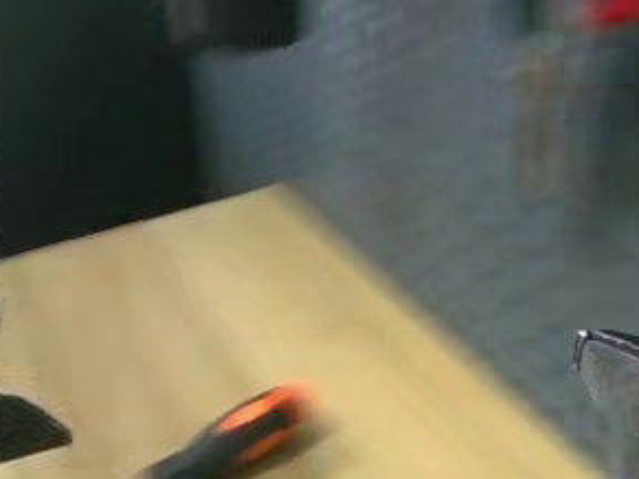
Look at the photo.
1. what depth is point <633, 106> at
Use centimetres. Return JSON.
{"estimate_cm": 31.0}
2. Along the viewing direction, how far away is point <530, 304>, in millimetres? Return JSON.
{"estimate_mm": 395}
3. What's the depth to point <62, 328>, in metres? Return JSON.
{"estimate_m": 0.492}
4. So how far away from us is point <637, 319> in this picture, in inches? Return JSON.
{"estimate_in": 13.2}
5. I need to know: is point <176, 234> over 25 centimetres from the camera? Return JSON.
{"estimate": true}
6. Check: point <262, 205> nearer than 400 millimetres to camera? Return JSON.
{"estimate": false}
